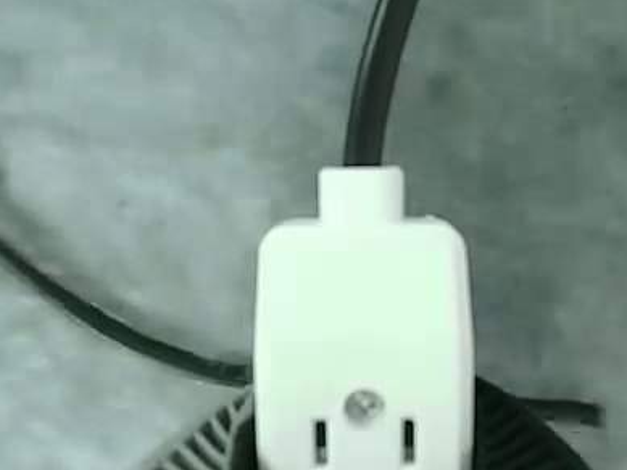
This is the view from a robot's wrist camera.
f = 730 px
**distance from camera to the spot at pixel (598, 367) (cm)?**
About 15.3 cm.

**I want to know how far the white outlet socket near (361, 309) is from the camera. Answer in cm.**
I'd say 10.2 cm.

**For this image, determine the depth of the spot at pixel (79, 4). Answer in cm.**
13.7 cm from the camera.

